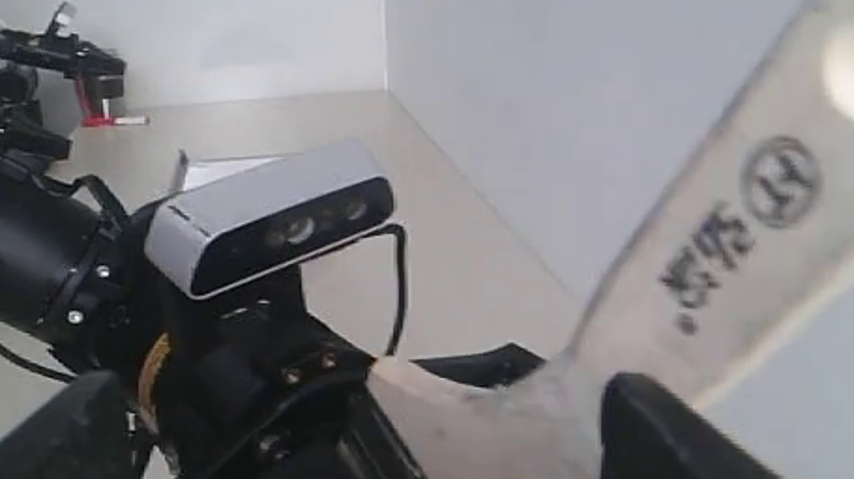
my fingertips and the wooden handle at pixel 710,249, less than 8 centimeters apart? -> yes
